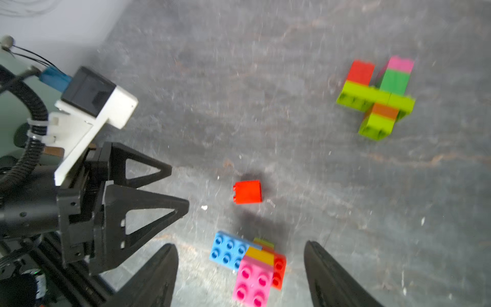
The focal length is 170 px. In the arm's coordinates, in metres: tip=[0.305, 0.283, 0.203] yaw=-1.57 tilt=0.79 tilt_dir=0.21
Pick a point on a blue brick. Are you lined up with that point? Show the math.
Blue brick: pixel (229, 248)
Where the gripper would land if it went straight down: (265, 224)
Error right in the image ≈ -0.043 m
Error up in the image ≈ -0.025 m
Image right, in the arm's axes = (cos(yaw), sin(yaw)) = (cos(-1.57), sin(-1.57)) = (0.001, -1.000)
Image up, in the arm's axes = (-sin(yaw), cos(yaw)) = (1.000, 0.001)
Move = error right × image right + error up × image up = -0.043 × (0.001, -1.000) + (-0.025) × (1.000, 0.001) = (-0.025, 0.043) m
Target = tip + move = (0.305, 0.283) + (-0.025, 0.043) = (0.280, 0.326) m
Length of the move = √((-0.025)² + 0.043²) = 0.050 m
Lined up (within 0.02 m)? 0.050 ≥ 0.02, so no
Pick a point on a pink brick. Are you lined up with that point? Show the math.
Pink brick: pixel (254, 276)
Where the gripper would land if it went straight down: (265, 224)
Error right in the image ≈ -0.003 m
Error up in the image ≈ -0.035 m
Image right, in the arm's axes = (cos(yaw), sin(yaw)) = (cos(-1.57), sin(-1.57)) = (0.001, -1.000)
Image up, in the arm's axes = (-sin(yaw), cos(yaw)) = (1.000, 0.001)
Move = error right × image right + error up × image up = -0.003 × (0.001, -1.000) + (-0.035) × (1.000, 0.001) = (-0.035, 0.003) m
Target = tip + move = (0.305, 0.283) + (-0.035, 0.003) = (0.270, 0.286) m
Length of the move = √((-0.035)² + 0.003²) = 0.035 m
Lined up (within 0.02 m)? 0.035 ≥ 0.02, so no
